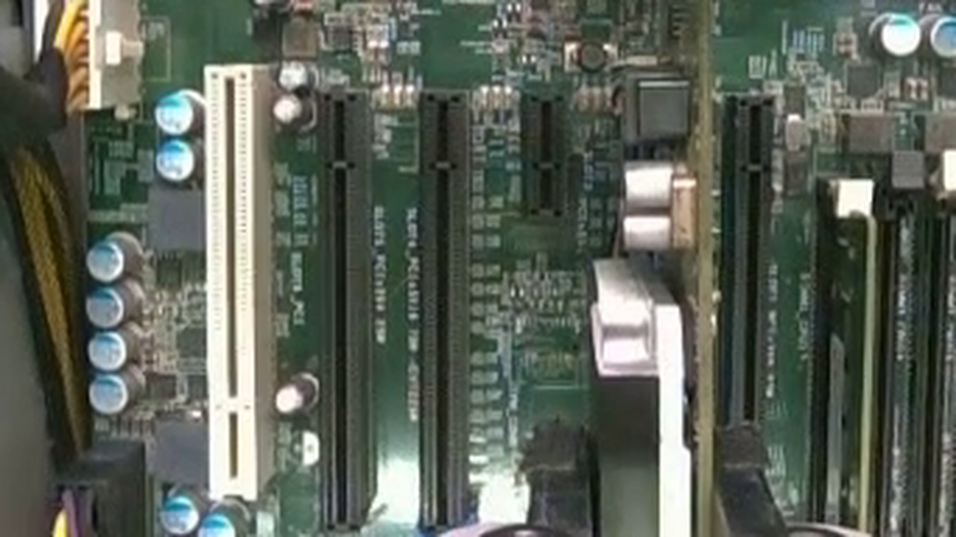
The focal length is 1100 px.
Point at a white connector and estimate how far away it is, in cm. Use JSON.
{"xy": [236, 93], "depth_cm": 21.2}
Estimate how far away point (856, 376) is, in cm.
22.6
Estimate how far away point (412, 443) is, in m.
0.229
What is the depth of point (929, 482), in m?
0.229
